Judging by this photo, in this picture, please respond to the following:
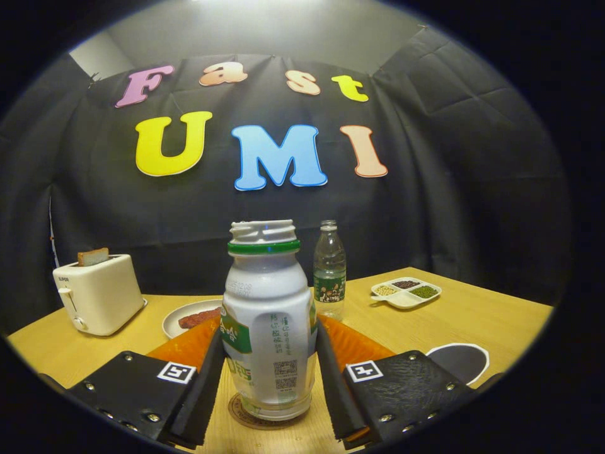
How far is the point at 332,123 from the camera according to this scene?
2.551ft

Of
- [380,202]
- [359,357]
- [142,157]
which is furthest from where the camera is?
[380,202]

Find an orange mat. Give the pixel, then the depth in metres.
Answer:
[357, 345], 0.089 metres

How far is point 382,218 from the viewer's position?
2.641 feet

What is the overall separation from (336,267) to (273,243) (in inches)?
9.32

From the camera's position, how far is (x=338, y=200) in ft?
2.460

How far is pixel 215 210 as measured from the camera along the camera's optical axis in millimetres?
611

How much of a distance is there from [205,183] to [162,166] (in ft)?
0.602

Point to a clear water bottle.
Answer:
(329, 268)

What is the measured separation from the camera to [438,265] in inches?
30.11

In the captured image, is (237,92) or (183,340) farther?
(237,92)

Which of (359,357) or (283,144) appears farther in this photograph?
(283,144)

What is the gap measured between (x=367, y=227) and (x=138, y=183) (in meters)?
0.858

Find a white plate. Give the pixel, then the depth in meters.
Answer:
[172, 318], 0.266 meters

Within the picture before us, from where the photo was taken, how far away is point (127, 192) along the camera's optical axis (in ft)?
1.678

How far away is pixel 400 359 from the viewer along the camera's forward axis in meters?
0.065

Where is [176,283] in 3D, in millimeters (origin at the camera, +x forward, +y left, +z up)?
(553, 403, -208)

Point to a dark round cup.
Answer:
[460, 362]

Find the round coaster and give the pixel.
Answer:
(243,417)

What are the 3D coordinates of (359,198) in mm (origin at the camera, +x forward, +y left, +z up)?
(778, -223, 128)

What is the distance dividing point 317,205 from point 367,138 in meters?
0.458

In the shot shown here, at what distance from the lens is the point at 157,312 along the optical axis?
0.345 meters
